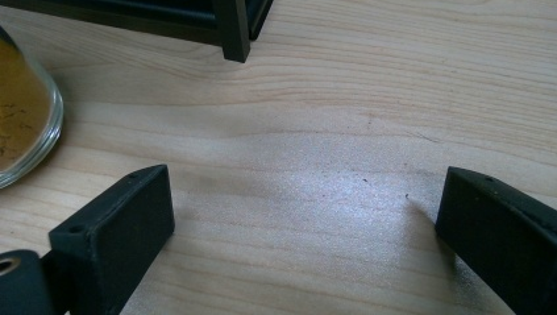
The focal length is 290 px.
Input: Which has the larger distance to the camera, the spot at pixel (516, 280) or the jar located at (21, 110)?
Output: the jar located at (21, 110)
Input: How far off is the spot at pixel (269, 136) from whoever took this picture in millimetres? No need to be exact.
Output: about 155 mm
Input: what depth is the spot at pixel (412, 191) at
(Unit: millimetres) No need to be exact.
Output: about 140 mm
Input: how far away is the spot at pixel (450, 100) from the camera in this shot
(Unit: millimetres) No need to be exact.
Output: about 160 mm
Input: Of the two, the spot at pixel (477, 195) and the spot at pixel (217, 270), which is closest to the camera?
Output: the spot at pixel (477, 195)
